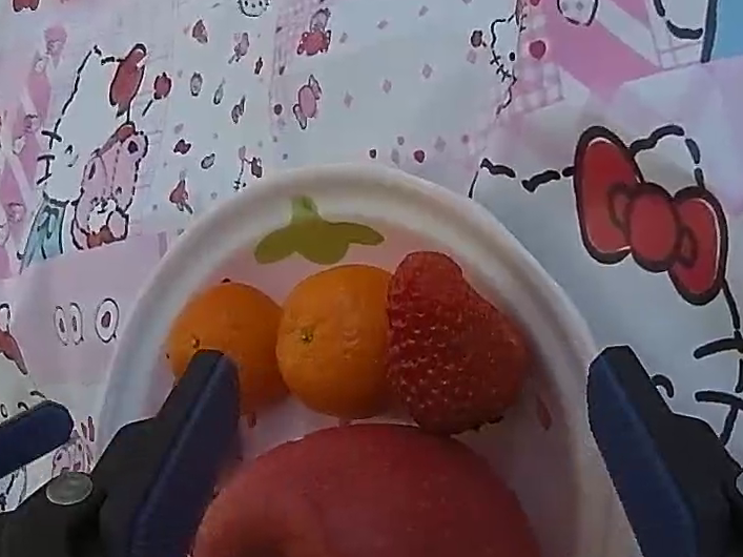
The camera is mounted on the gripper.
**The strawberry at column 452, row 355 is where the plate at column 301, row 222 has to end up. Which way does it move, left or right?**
right

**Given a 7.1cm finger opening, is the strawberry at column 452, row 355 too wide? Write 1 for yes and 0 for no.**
0

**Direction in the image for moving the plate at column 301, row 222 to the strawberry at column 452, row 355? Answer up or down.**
down

